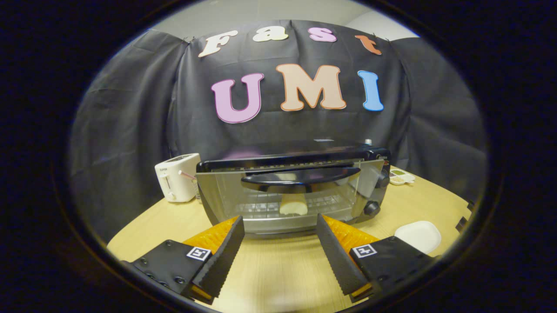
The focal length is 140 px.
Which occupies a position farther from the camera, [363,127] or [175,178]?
[363,127]

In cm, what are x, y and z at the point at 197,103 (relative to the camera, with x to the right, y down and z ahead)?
(-49.5, -40.1, 67.0)

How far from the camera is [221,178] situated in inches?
6.99

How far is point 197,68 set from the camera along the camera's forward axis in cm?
60.1

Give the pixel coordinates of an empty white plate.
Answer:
(417,235)

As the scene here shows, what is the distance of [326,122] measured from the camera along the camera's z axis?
2.263 ft

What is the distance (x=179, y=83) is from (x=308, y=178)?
3.438 ft

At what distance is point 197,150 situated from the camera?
752 millimetres

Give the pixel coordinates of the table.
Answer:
(278, 269)

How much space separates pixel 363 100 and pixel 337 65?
0.935 ft

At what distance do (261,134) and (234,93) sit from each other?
12.04 inches

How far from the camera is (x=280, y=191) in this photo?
0.517 ft

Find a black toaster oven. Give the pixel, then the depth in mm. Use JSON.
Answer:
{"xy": [292, 191], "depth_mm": 157}

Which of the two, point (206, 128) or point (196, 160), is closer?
point (196, 160)

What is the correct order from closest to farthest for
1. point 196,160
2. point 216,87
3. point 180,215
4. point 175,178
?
1. point 180,215
2. point 175,178
3. point 196,160
4. point 216,87

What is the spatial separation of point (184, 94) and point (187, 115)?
0.18 meters

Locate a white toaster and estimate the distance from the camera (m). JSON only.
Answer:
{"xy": [177, 177], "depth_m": 0.394}

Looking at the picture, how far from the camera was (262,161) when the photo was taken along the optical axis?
18.4 cm

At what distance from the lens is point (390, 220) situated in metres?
0.26

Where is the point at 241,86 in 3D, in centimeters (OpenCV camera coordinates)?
(-21.6, -47.0, 64.6)

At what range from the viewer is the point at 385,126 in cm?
68.3
